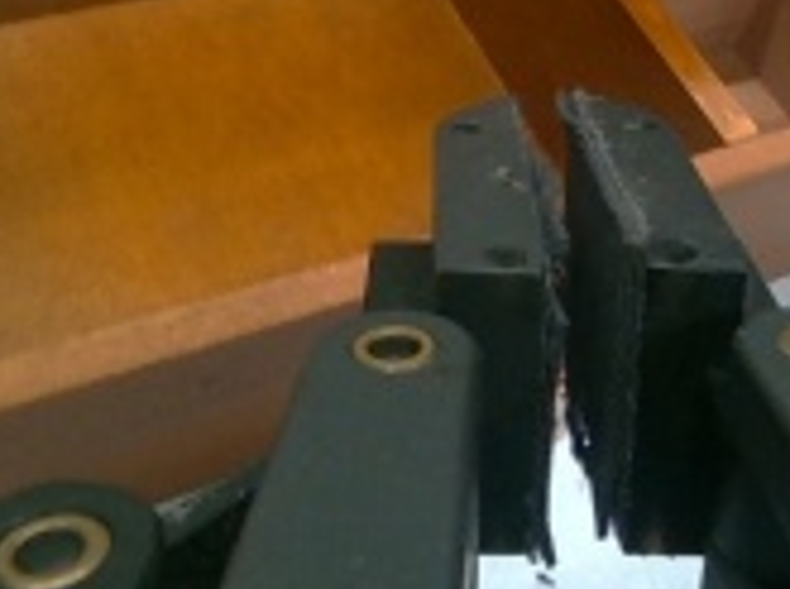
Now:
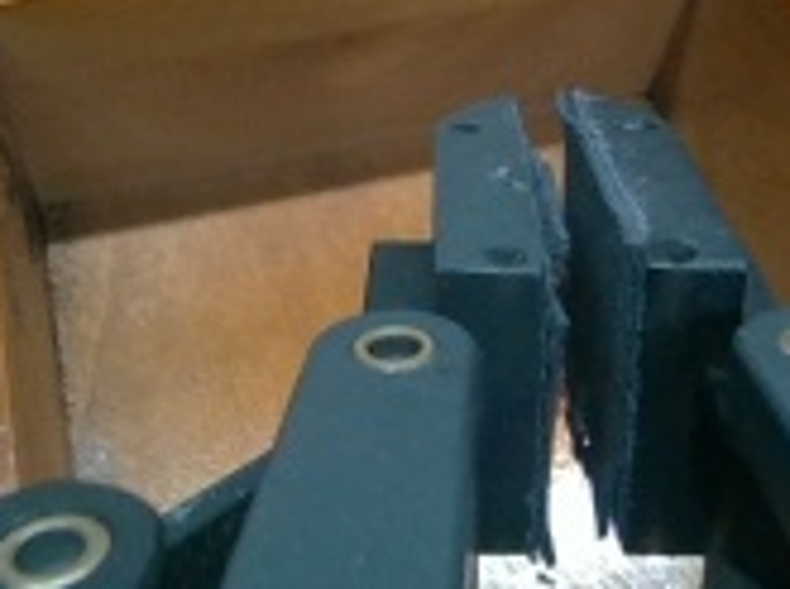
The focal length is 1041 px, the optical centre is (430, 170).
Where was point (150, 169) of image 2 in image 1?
out of view
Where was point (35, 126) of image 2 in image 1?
out of view
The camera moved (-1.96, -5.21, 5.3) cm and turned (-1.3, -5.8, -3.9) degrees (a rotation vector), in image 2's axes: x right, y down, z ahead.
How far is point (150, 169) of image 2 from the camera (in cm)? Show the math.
Same point in image 1: out of view, so can't triangulate
Estimated depth ≈ 18.1 cm
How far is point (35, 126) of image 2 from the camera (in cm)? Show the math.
Same point in image 1: out of view, so can't triangulate
Estimated depth ≈ 16.5 cm
